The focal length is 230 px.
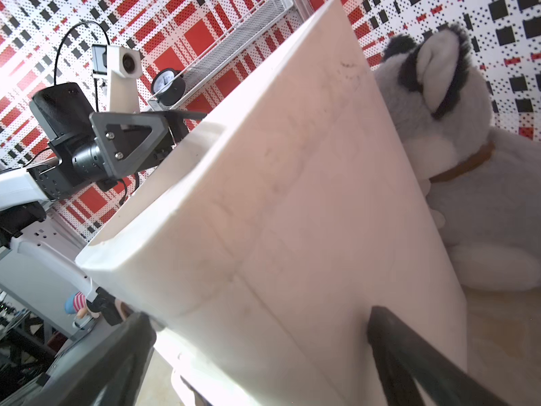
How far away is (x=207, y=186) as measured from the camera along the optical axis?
61mm

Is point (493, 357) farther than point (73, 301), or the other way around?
point (73, 301)

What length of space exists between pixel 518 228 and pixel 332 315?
0.695 ft

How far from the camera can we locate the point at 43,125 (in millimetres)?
296

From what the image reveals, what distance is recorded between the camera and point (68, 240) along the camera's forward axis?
484 mm

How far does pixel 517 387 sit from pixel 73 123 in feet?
1.712

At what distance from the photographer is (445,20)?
35.3 cm

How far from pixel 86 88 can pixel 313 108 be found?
789 mm

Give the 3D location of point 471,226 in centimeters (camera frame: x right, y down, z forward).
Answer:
(18.4, 2.0, 22.1)

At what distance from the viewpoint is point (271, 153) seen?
7.9cm

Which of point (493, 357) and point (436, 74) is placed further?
point (493, 357)

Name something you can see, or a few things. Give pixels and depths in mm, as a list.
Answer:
- grey husky plush (492, 175): 201 mm

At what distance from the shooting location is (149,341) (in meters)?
0.093

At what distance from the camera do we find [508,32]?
29.9 centimetres

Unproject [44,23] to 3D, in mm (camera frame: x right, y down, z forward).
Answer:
(-585, -430, 545)

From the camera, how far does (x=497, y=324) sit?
0.697 ft

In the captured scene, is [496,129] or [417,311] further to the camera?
[496,129]

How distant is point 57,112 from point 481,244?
0.509 meters
